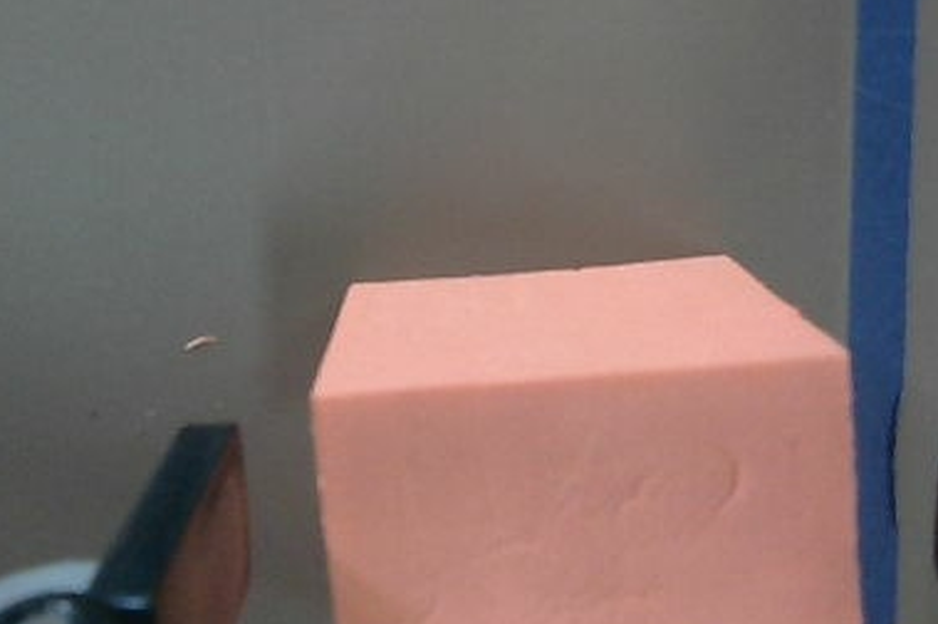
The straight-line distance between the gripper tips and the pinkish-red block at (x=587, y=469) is 0.031 meters.
